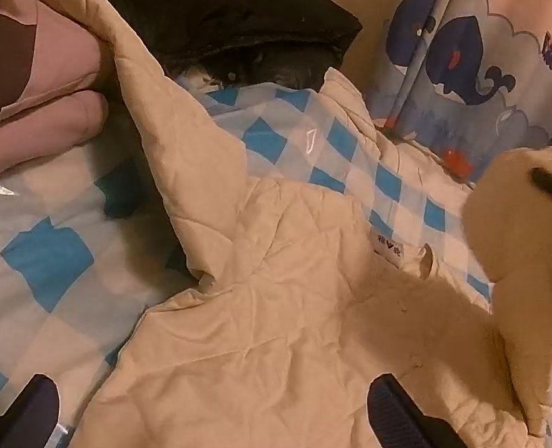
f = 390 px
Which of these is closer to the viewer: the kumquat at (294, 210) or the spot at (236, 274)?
I don't see any kumquat in this image.
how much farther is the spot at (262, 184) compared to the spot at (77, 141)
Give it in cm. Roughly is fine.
~20 centimetres
